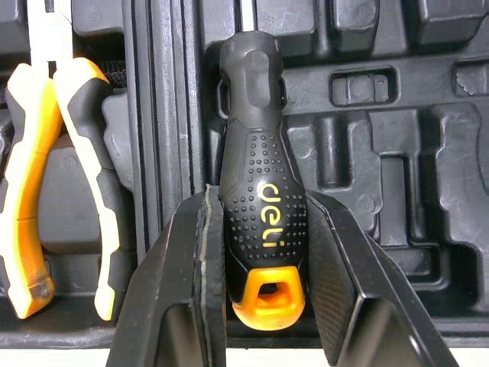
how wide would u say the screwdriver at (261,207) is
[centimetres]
2.3 cm
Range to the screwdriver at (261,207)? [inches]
3.1 in
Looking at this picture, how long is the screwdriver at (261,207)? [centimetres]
8.5 cm
